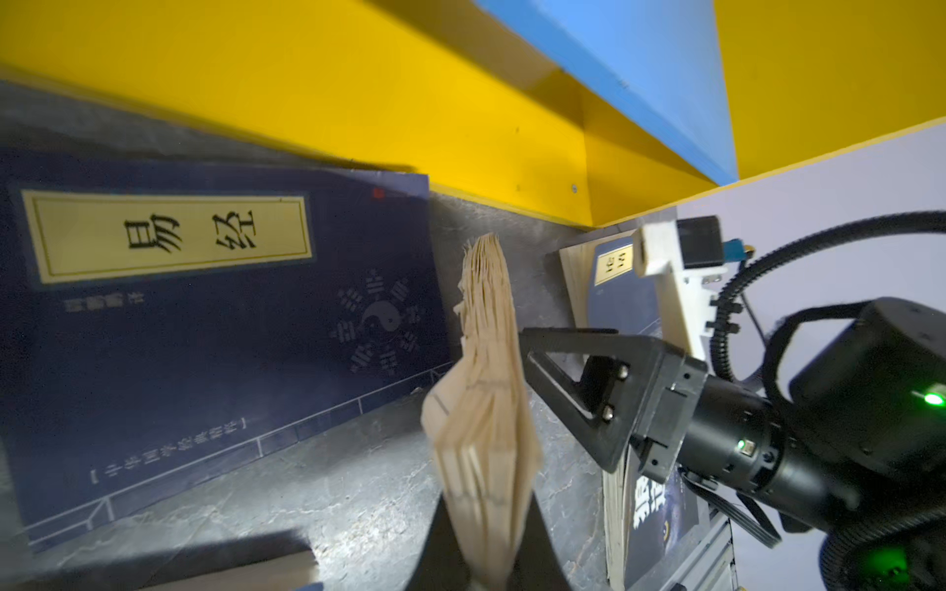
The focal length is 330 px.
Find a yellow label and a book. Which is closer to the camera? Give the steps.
Yellow label: at (100, 237), depth ~ 12.8 cm
Book: at (221, 306), depth ~ 15.3 cm
Depths: 12.8 < 15.3
Closer to the camera: yellow label
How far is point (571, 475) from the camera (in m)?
0.313
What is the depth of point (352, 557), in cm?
18.5
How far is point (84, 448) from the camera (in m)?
0.123
